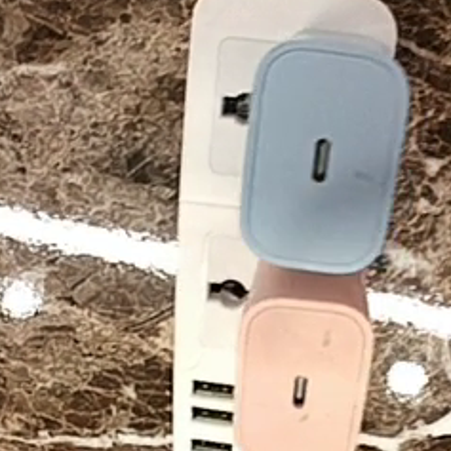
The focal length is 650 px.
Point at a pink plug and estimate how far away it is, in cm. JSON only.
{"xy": [305, 328], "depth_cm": 12.8}
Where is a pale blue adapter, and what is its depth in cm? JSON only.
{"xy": [330, 98], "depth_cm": 11.0}
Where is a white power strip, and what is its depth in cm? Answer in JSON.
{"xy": [242, 18], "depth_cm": 14.4}
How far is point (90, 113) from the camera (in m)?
0.185
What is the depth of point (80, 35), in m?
0.176
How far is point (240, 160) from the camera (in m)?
0.158
